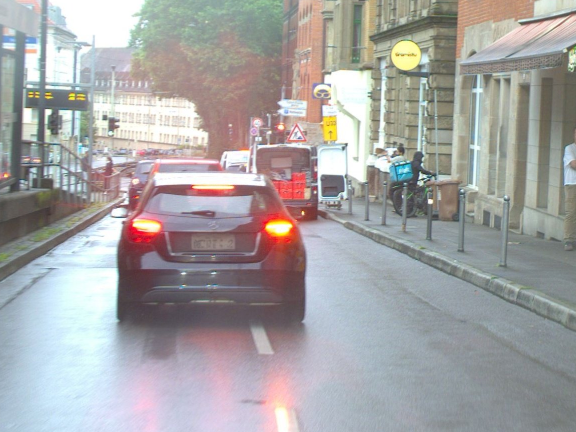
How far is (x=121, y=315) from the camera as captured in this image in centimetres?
1521

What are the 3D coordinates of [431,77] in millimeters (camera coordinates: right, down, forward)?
(3983, -3814, 47596)

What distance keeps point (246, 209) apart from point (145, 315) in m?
1.29

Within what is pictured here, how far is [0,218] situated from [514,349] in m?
10.2

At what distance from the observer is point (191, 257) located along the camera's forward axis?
49.9 ft

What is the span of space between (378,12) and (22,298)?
4458cm

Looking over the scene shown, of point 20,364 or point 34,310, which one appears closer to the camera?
point 20,364

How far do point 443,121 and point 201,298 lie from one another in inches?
1130

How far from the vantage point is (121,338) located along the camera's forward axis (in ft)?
49.7

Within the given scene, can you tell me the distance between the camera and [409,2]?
173ft

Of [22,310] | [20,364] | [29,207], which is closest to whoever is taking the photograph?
[20,364]

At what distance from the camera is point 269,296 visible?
49.8ft

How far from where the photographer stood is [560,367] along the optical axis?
44.0 feet

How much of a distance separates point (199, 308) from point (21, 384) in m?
3.49

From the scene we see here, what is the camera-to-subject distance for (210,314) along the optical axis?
15385 mm

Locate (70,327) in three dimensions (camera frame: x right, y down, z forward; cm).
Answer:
(-191, 97, 1518)

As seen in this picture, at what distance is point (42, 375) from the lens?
40.7ft

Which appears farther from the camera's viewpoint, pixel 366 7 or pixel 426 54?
pixel 366 7

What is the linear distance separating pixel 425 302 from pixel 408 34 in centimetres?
3297

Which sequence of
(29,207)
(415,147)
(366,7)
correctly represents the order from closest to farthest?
1. (29,207)
2. (415,147)
3. (366,7)

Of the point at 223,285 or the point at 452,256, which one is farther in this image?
the point at 452,256

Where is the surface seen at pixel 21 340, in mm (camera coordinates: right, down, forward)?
(-2266, 1054, 14701)

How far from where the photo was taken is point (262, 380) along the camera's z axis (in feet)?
40.5
